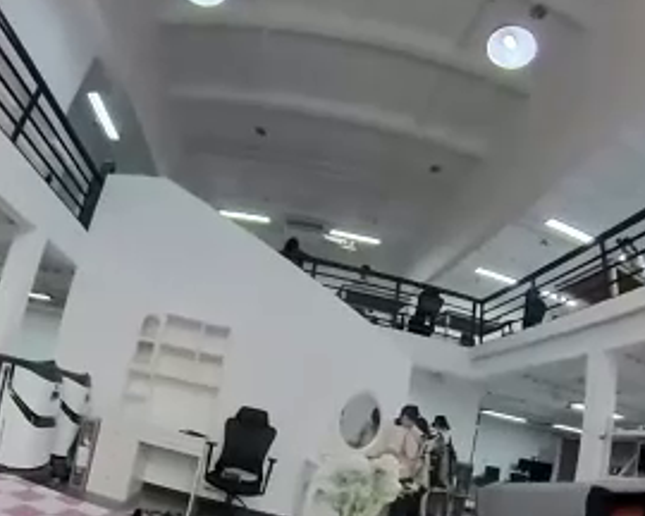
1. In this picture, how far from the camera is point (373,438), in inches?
146.9
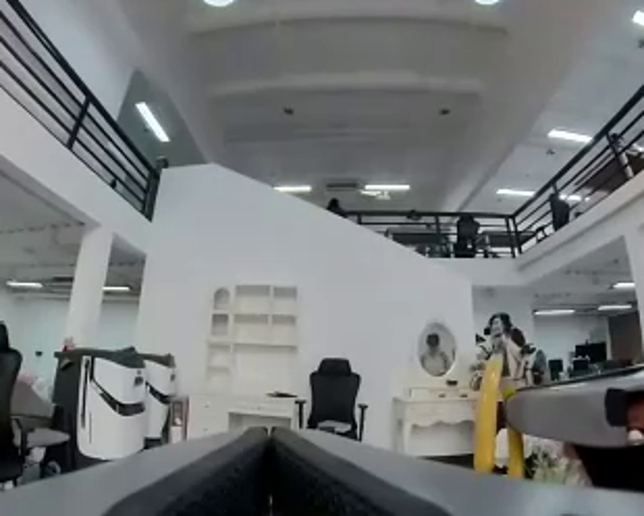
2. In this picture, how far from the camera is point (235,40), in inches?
177.7
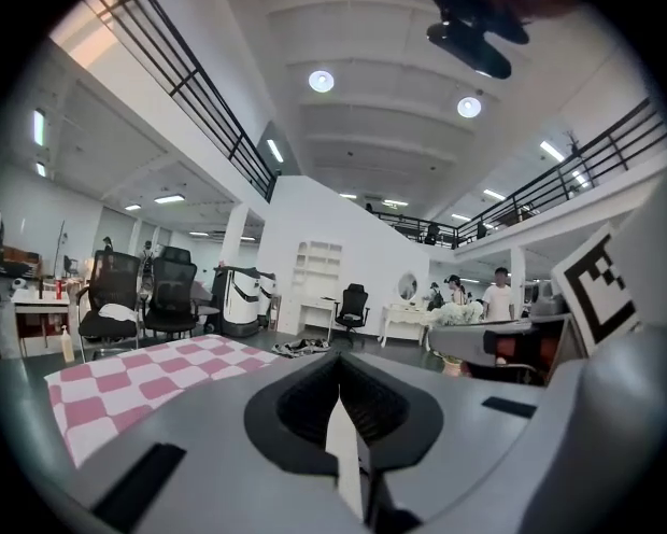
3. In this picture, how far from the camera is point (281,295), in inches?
122.3
